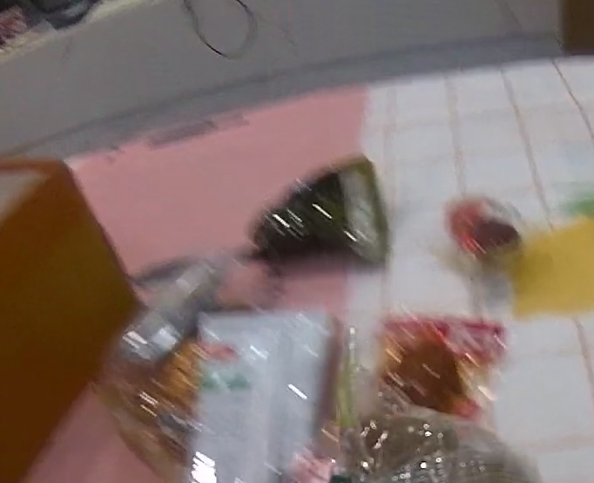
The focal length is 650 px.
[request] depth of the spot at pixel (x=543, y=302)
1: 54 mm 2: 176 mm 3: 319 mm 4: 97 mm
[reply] 3
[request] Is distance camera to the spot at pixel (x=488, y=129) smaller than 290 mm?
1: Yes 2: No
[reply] 2
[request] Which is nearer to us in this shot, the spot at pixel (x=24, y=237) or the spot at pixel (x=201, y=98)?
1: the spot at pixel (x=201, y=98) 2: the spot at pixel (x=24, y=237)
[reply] 2
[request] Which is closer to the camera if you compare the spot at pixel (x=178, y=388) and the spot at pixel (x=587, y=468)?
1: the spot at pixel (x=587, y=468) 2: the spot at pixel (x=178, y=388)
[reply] 1
